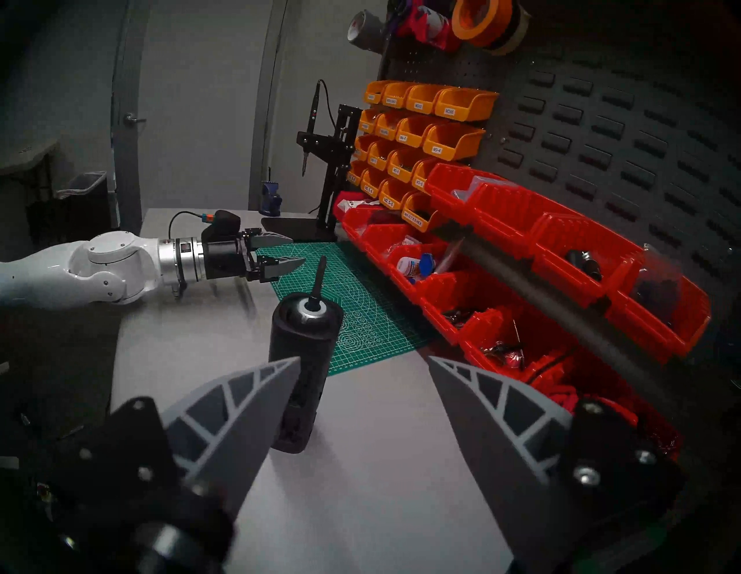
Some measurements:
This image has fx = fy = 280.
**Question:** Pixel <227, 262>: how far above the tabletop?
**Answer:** Its height is 3.9 inches.

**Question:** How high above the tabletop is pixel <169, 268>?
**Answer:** Its height is 3.7 inches.

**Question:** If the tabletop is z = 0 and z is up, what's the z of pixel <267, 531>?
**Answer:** Its height is 0.0 inches.

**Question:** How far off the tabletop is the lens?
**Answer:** The camera is at 13.9 inches.

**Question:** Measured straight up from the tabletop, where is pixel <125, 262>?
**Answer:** Its height is 4.2 inches.

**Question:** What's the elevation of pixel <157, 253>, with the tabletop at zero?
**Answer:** Its height is 4.5 inches.

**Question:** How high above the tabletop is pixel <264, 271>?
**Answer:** It's 4.0 inches up.

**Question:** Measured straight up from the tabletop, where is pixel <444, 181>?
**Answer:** Its height is 11.6 inches.

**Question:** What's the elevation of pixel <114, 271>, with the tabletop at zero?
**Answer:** It's 3.9 inches up.

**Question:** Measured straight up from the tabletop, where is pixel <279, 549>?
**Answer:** It's 0.0 inches up.

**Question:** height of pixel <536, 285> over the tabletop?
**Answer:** Its height is 7.3 inches.

